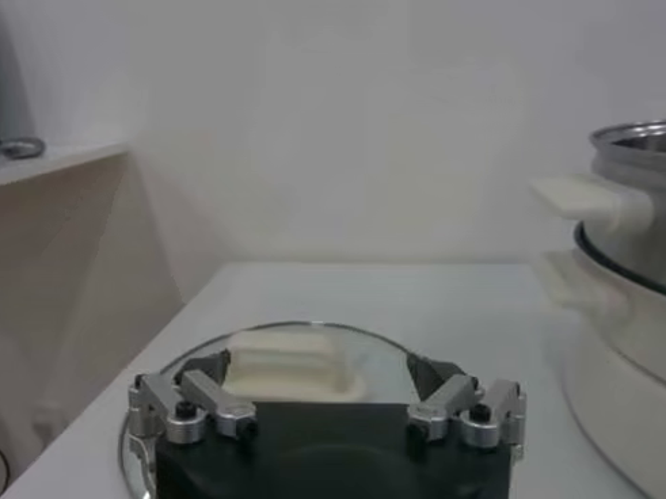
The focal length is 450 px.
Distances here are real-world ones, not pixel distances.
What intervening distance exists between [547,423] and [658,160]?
8.59 inches

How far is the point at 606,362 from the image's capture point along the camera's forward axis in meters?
0.306

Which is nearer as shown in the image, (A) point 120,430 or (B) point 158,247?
(A) point 120,430

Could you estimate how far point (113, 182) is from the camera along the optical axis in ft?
2.363

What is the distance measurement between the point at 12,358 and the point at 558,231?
104.4 centimetres

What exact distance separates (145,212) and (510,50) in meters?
0.589

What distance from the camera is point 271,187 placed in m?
0.686

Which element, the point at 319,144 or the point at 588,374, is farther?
the point at 319,144

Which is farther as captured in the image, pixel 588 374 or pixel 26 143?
pixel 26 143

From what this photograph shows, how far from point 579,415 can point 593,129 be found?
41.2 cm

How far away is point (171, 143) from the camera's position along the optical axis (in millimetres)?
686

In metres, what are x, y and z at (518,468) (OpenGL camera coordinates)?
(0.130, -0.154, -0.321)

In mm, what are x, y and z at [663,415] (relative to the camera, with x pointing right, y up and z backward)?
(189, -95, -267)

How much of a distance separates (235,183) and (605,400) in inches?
21.60

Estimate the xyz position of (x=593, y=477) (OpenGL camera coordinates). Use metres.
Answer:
(0.177, -0.155, -0.313)

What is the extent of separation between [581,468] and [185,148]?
24.67 inches

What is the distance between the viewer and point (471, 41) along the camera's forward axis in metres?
0.592

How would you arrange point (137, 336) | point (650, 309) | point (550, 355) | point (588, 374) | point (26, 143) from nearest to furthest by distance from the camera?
point (650, 309) → point (588, 374) → point (550, 355) → point (26, 143) → point (137, 336)

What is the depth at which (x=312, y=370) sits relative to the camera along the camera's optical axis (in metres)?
0.373

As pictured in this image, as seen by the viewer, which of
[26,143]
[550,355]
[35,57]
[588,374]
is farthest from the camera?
[35,57]

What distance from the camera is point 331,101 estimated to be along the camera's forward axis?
25.05 inches

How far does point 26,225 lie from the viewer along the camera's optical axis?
771 millimetres

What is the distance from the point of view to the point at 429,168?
0.647 metres
